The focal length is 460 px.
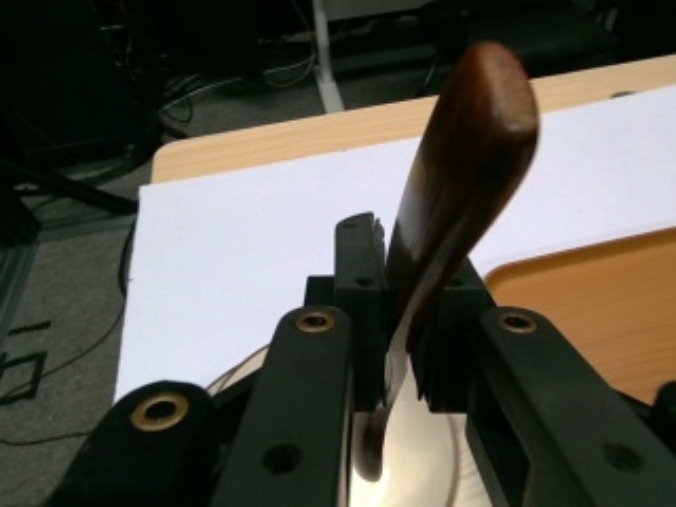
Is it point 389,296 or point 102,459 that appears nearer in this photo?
point 102,459

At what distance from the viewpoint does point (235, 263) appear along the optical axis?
0.37 meters

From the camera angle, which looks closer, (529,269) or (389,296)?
(389,296)

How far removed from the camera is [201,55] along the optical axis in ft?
5.79

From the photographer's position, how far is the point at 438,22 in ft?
3.68

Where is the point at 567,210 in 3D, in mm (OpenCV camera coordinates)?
(195, -37, 380)

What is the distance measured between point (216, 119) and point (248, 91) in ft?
0.69

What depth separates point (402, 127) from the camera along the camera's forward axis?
0.51 meters

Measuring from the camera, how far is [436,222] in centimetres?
6.5

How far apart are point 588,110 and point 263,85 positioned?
1.60m

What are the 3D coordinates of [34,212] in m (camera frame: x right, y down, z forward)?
(-0.932, -0.127, 1.450)

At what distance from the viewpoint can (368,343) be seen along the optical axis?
0.273ft

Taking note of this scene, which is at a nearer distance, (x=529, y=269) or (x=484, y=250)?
(x=529, y=269)

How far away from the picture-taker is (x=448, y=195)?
0.198ft

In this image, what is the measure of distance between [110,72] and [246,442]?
1.58m

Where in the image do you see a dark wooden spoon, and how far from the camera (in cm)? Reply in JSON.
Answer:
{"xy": [461, 167], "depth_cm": 5.7}

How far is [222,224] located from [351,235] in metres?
0.32

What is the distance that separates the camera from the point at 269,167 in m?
0.45
